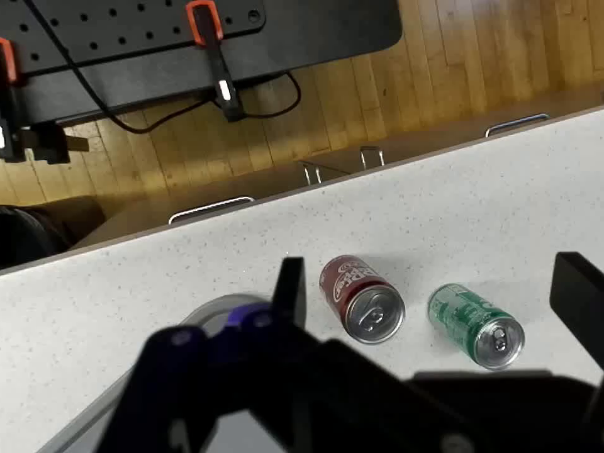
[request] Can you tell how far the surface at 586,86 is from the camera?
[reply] 140.4 cm
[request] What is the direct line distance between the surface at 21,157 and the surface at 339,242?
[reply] 30.4 cm
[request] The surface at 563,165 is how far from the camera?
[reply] 51.4 cm
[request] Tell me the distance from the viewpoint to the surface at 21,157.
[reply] 43.5 cm
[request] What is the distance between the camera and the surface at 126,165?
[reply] 125.7 cm
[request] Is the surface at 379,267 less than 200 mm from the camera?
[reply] no
